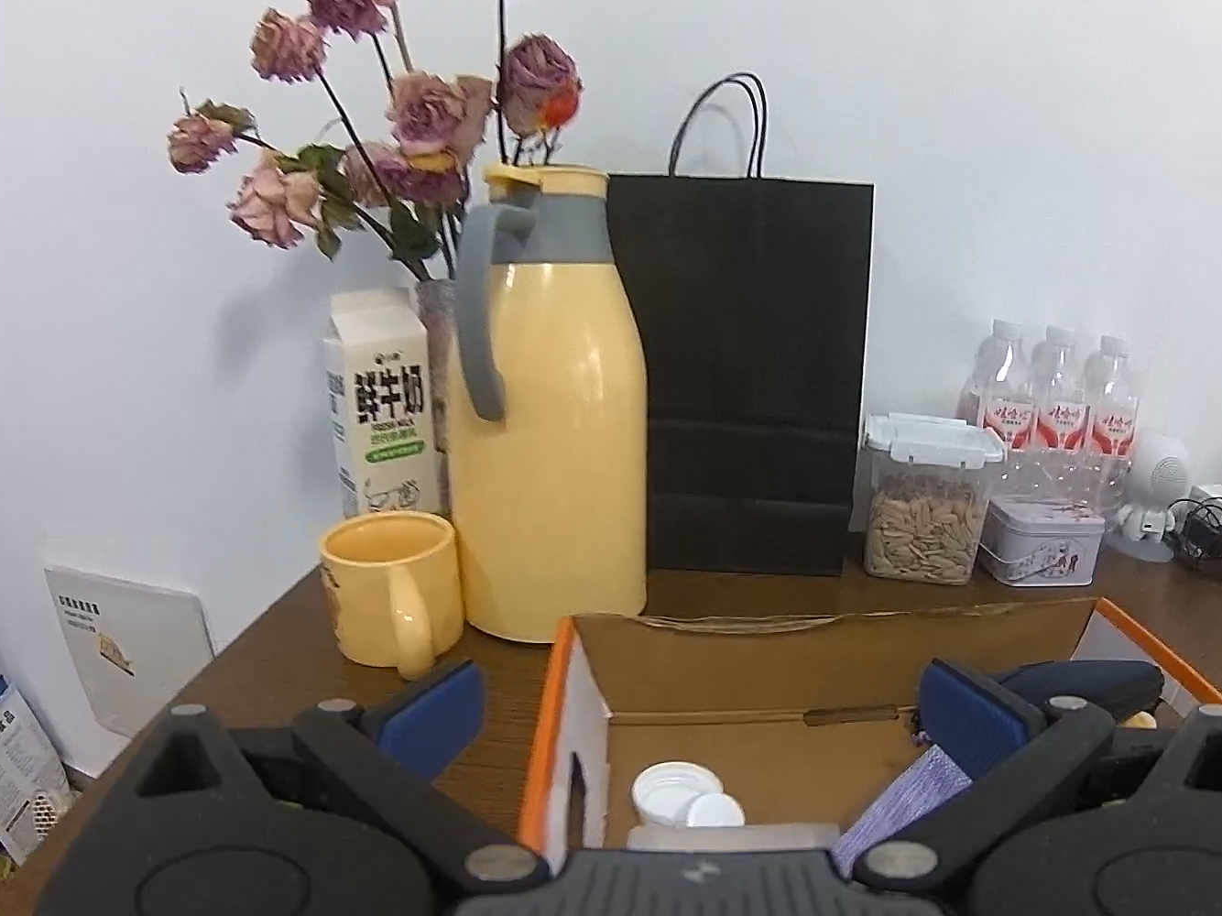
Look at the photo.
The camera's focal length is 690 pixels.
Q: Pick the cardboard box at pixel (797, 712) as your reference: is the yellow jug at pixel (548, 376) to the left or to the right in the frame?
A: Left
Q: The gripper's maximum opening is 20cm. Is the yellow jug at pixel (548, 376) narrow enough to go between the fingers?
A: Yes
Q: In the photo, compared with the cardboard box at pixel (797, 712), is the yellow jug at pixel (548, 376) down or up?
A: Up
